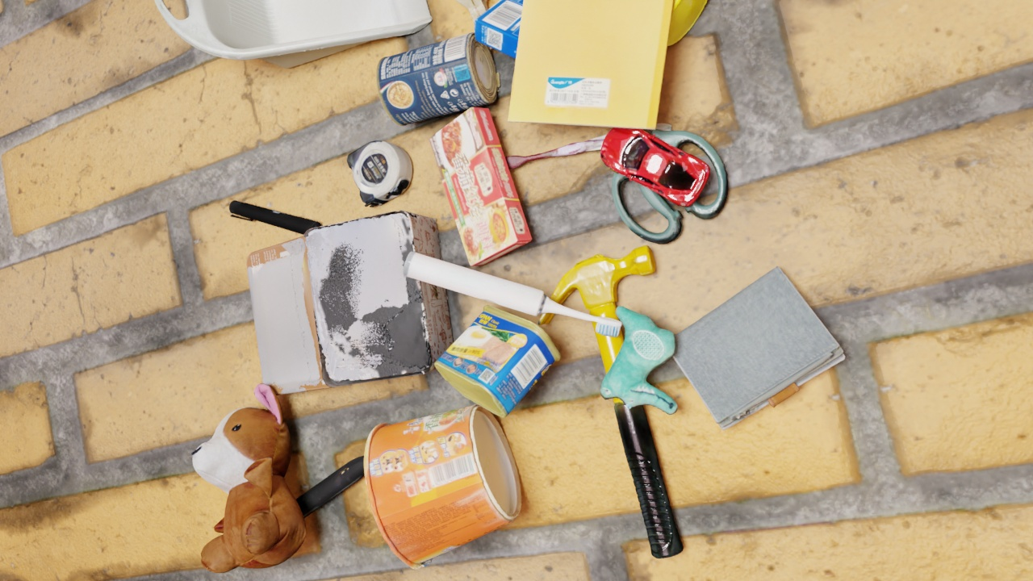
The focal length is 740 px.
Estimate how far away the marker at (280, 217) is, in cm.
90.2
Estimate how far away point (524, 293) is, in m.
0.715
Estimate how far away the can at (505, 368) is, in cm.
74.1
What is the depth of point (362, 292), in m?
0.783
